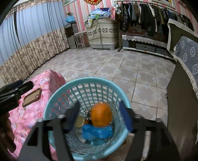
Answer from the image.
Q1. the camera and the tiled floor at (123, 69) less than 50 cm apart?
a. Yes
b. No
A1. b

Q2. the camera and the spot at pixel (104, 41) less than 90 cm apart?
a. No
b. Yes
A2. a

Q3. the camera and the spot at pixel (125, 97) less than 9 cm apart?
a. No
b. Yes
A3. a

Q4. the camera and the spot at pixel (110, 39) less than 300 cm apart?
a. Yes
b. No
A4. a

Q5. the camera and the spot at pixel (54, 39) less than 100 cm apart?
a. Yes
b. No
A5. b

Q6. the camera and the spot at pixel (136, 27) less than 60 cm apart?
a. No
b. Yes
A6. a

